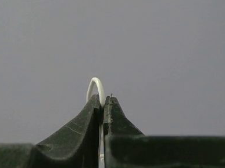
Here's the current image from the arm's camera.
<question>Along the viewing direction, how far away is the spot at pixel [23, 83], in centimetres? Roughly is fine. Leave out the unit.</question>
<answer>58</answer>
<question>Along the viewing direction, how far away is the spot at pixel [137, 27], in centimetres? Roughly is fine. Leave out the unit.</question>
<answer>59</answer>
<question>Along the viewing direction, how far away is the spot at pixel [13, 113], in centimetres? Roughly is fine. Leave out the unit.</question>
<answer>59</answer>
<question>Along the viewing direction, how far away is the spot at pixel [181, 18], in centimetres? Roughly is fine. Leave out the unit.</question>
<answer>60</answer>
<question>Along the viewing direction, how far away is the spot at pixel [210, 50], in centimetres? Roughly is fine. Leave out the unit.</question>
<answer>62</answer>
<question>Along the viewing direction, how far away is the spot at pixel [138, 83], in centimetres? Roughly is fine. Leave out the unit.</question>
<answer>62</answer>
